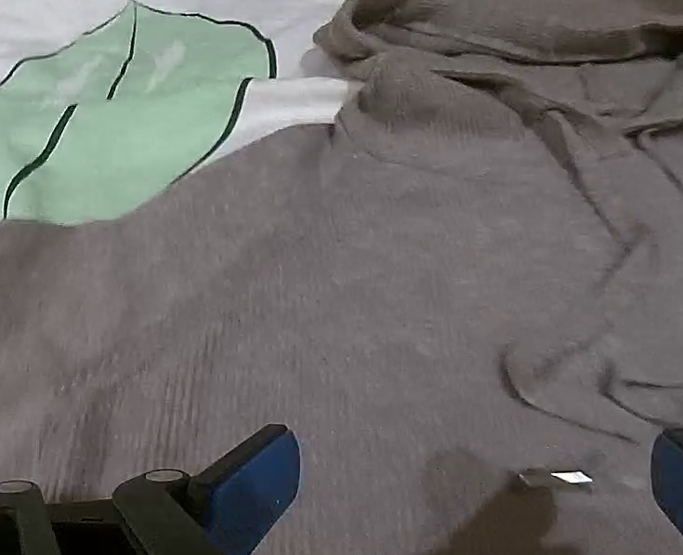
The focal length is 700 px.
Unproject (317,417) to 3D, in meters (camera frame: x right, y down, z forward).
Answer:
(-0.008, 0.043, 0.211)

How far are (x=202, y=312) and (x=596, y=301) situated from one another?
0.462 ft

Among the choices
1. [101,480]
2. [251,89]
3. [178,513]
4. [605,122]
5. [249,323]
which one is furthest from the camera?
[251,89]

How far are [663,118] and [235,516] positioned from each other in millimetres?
259

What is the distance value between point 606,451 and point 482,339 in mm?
56

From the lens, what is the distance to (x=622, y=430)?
0.632ft

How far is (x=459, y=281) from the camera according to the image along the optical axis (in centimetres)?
24.2

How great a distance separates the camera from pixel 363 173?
0.946ft

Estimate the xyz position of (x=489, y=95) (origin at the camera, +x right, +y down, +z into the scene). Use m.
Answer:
(0.066, -0.084, 0.303)

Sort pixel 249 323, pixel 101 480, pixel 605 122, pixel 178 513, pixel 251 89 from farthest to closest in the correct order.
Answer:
pixel 251 89 > pixel 605 122 > pixel 249 323 > pixel 101 480 > pixel 178 513

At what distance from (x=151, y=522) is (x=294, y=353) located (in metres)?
0.144

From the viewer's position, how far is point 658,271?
0.234 m

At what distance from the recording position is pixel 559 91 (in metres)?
0.310

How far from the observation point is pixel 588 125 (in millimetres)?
282

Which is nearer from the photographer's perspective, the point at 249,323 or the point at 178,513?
the point at 178,513

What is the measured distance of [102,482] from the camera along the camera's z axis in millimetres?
197

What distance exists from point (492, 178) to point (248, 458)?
0.188m

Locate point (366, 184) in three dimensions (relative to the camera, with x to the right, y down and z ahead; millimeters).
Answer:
(10, -38, 283)

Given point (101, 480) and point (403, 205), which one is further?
point (403, 205)

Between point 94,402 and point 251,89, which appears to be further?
point 251,89

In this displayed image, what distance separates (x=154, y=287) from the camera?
26.1 centimetres

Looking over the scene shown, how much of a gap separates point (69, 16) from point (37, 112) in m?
0.155

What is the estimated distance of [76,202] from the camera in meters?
0.312
